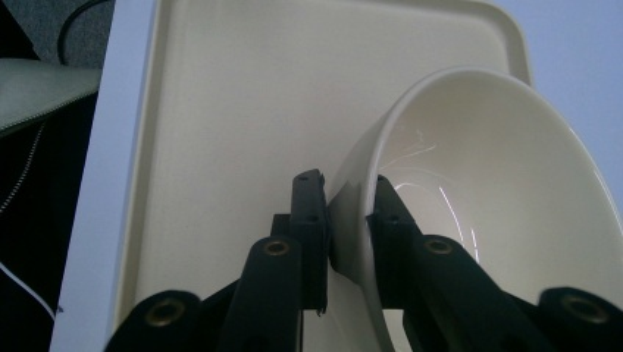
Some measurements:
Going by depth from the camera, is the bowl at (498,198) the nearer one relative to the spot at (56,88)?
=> yep
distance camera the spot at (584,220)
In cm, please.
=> about 13.1 centimetres
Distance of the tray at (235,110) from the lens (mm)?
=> about 207 millimetres
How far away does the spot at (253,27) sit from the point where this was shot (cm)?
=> about 22.4 centimetres
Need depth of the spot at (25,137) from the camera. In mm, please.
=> about 236 millimetres
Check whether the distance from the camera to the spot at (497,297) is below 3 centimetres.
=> nope
